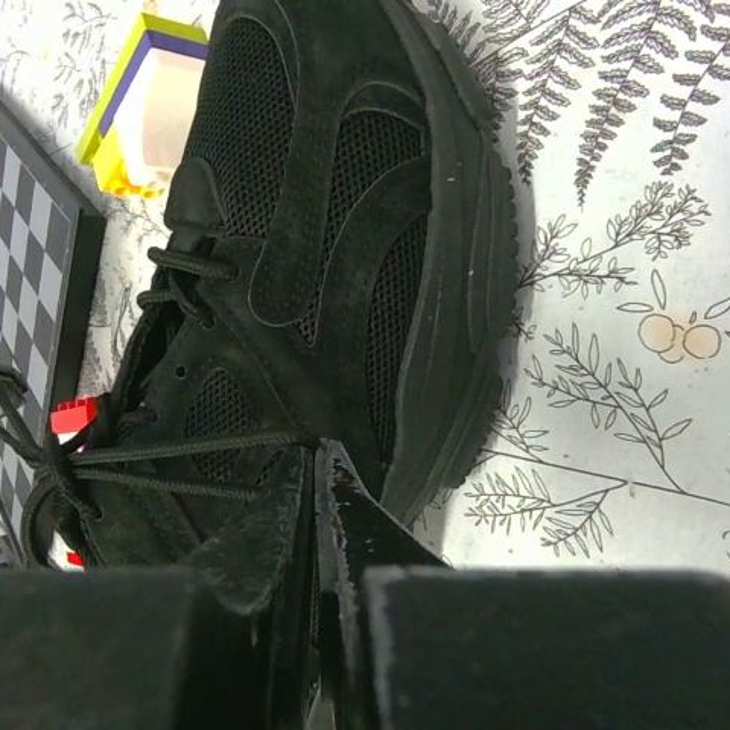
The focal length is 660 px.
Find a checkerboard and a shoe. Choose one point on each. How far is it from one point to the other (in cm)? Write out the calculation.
Checkerboard: pixel (25, 219), depth ≈ 46.7 cm
Shoe: pixel (329, 303), depth ≈ 16.8 cm
Offset across the image ≈ 23.1 cm
Depth offset = 46.7 - 16.8 = 29.9 cm
Distance = √(offset across the image² + depth offset²) = √(23.1² + 29.9²) = 37.8 cm
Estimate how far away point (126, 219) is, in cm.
38.7
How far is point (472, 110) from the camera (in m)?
0.174
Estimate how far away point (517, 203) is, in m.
0.189
